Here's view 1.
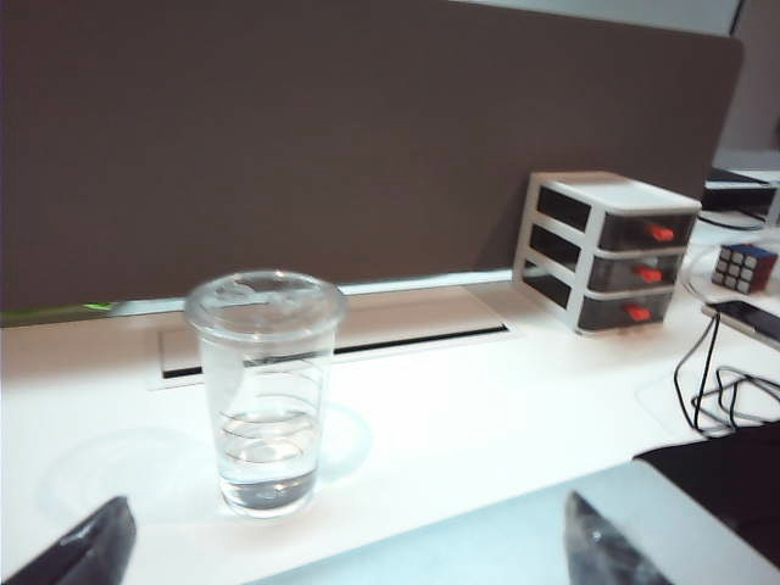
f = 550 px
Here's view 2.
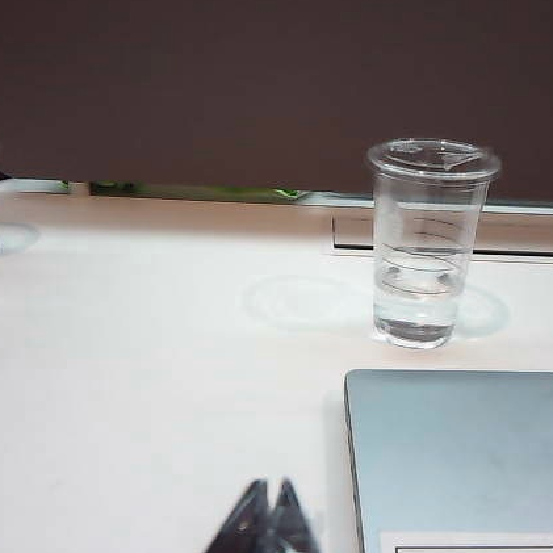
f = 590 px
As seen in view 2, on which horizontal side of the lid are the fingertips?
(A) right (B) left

B

